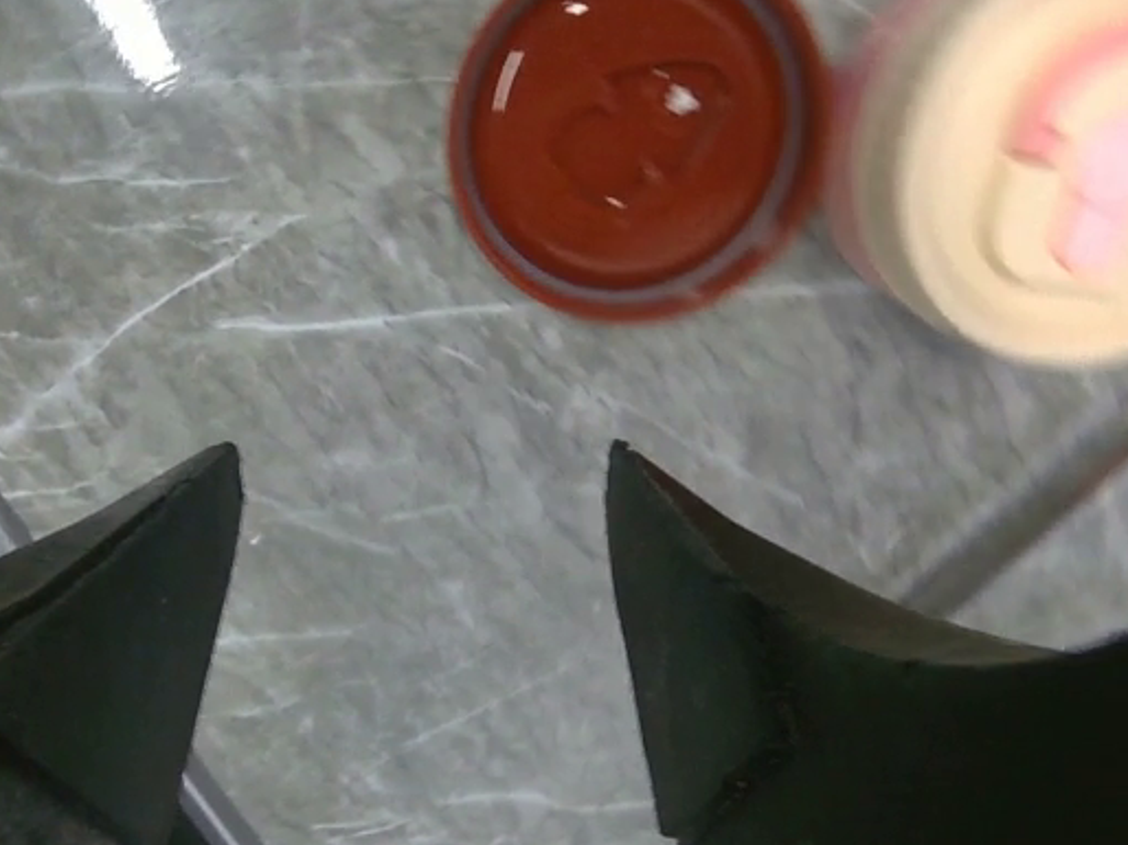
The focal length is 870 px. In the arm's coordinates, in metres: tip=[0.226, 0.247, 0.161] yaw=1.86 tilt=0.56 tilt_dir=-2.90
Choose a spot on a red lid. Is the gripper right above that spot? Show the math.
Red lid: at (639, 102)
Spot straight below the gripper: (423, 276)
Offset right in the image: about 0.067 m
Offset up in the image: about 0.057 m
Image right, in the arm's axes = (cos(yaw), sin(yaw)) = (cos(1.86), sin(1.86)) = (-0.285, 0.958)
Image up, in the arm's axes = (-sin(yaw), cos(yaw)) = (-0.958, -0.285)
Move = offset right * image right + offset up * image up = 0.067 * (-0.285, 0.958) + 0.057 * (-0.958, -0.285) = (-0.074, 0.048) m
New position = tip + move = (0.226, 0.247) + (-0.074, 0.048) = (0.152, 0.295) m
Distance to move = sqrt((-0.074)^2 + 0.048^2) = 0.088 m
Lined up (within 0.02 m)? 0.088 >= 0.02, so no
